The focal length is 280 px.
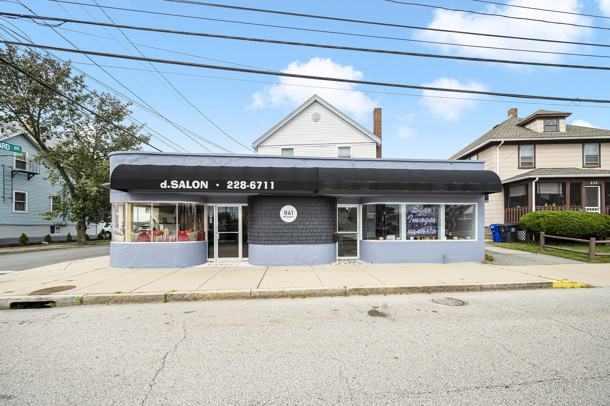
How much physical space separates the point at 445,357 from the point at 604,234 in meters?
15.3

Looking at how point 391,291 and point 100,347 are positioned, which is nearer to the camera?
point 100,347

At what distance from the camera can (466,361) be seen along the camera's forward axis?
11.4 feet

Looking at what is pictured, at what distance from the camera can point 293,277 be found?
8.03 metres

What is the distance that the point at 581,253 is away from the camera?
35.6 ft

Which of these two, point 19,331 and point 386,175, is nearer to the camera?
point 19,331

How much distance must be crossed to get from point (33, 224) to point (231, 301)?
90.8 ft

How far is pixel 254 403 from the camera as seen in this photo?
2705mm

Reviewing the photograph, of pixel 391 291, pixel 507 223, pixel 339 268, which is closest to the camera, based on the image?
pixel 391 291

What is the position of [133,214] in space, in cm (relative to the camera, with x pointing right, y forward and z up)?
(-590, 979, -39)

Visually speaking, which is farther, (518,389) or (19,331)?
(19,331)

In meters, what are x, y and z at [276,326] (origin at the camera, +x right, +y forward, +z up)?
(-0.47, 4.75, -2.05)

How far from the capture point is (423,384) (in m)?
3.00

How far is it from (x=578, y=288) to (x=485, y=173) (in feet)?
14.7

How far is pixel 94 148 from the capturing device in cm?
2306

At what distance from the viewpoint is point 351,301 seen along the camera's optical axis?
20.4 ft

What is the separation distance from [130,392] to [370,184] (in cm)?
811

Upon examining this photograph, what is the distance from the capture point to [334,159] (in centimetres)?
1036

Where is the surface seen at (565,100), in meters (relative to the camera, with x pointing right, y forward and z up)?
(8.66, 9.46, 3.41)

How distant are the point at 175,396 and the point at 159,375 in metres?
0.53

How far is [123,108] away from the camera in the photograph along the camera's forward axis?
24.4 meters

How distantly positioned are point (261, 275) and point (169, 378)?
5.20 meters

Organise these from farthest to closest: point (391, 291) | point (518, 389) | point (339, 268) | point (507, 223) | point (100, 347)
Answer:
1. point (507, 223)
2. point (339, 268)
3. point (391, 291)
4. point (100, 347)
5. point (518, 389)
